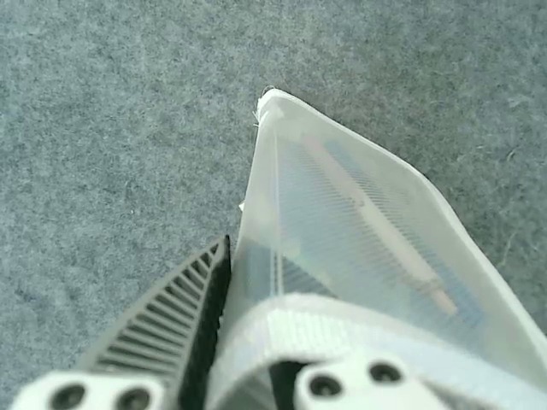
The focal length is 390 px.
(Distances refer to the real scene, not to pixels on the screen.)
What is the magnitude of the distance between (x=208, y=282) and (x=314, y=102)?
18.2cm

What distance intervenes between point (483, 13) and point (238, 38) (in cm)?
17.5

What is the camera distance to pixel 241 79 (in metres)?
0.253

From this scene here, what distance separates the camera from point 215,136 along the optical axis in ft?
0.830

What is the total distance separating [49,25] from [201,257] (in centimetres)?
20.6

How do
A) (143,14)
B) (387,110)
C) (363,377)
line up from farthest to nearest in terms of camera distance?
(387,110) → (143,14) → (363,377)

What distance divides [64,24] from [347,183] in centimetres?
19.9

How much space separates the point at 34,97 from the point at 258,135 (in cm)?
13.9

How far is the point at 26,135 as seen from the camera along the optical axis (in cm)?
23.8

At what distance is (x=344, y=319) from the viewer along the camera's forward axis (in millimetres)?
89

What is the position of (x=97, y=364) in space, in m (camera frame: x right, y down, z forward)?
(-0.036, 0.032, 0.079)

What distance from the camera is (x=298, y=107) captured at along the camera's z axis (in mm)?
257

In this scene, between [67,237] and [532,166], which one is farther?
[532,166]

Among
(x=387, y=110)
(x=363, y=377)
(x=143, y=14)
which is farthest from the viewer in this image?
(x=387, y=110)

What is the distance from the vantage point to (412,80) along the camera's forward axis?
0.268 metres

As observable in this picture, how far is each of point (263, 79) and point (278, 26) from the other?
0.035m

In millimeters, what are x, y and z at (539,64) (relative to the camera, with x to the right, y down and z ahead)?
(195, -102, 281)

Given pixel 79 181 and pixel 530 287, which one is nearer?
pixel 79 181

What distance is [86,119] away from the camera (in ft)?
0.795

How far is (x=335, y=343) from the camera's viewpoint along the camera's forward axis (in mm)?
82

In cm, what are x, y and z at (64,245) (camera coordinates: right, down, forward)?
(-13.1, 2.6, 24.5)

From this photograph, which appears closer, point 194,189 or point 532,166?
point 194,189

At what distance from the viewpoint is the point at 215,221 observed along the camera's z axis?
0.256 metres
